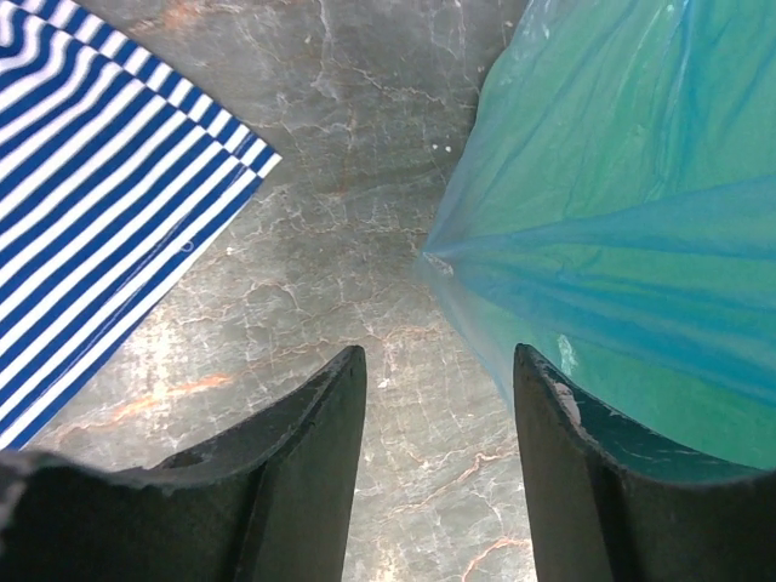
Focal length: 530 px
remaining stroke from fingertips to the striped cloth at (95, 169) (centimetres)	10.1
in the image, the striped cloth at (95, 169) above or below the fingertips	above
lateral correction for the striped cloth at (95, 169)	left
